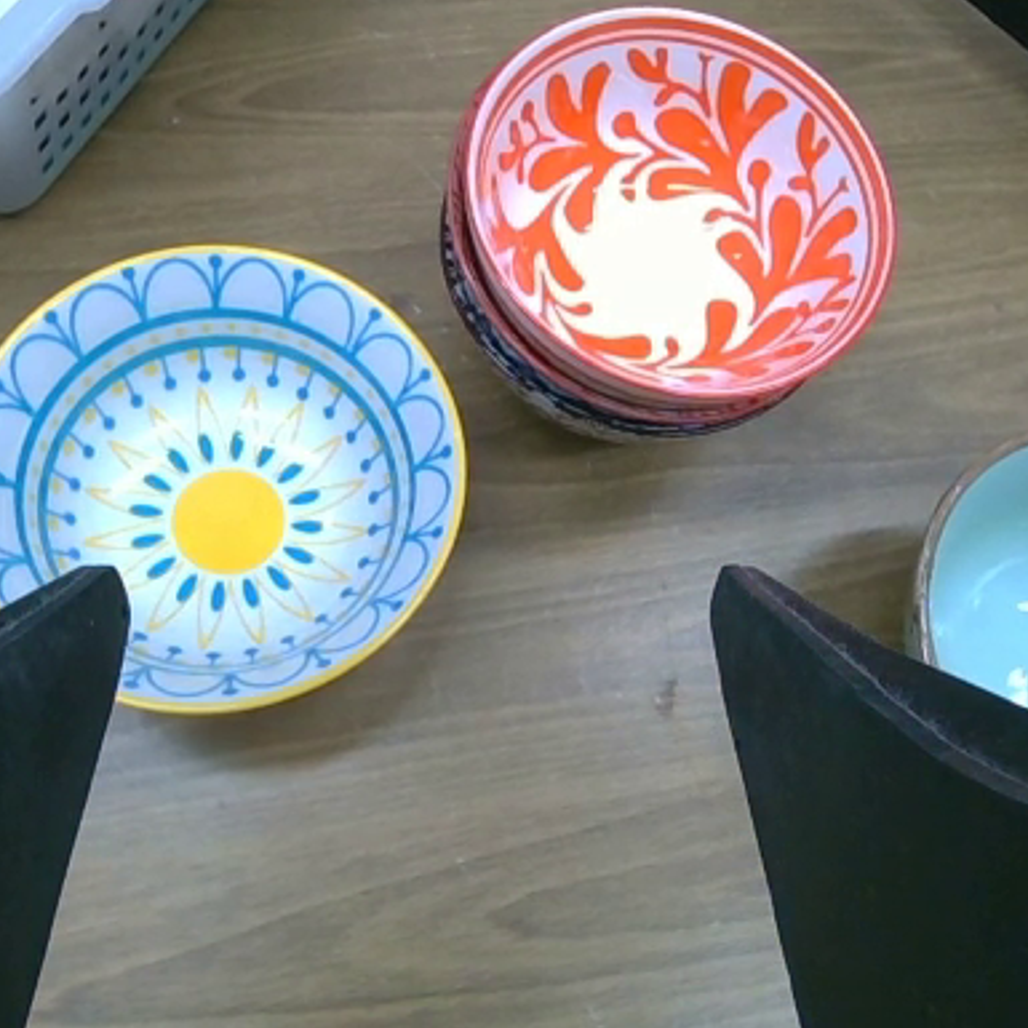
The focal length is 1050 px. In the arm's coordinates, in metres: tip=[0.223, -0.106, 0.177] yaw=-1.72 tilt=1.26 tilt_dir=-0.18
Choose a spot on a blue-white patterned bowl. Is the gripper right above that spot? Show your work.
Blue-white patterned bowl: pixel (214, 423)
Going straight down, the gripper lands at: (387, 743)
Offset right in the image ≈ -0.053 m
Offset up in the image ≈ 0.086 m
Image right, in the arm's axes = (cos(yaw), sin(yaw)) = (cos(-1.72), sin(-1.72)) = (-0.149, -0.989)
Image up, in the arm's axes = (-sin(yaw), cos(yaw)) = (0.989, -0.149)
Move = offset right × image right + offset up × image up = -0.053 × (-0.149, -0.989) + 0.086 × (0.989, -0.149) = (0.093, 0.040) m
Target = tip + move = (0.223, -0.106) + (0.093, 0.040) = (0.316, -0.066) m
Distance to move = √(0.093² + 0.040²) = 0.101 m
Lined up (within 0.02 m)? 0.101 ≥ 0.02, so no
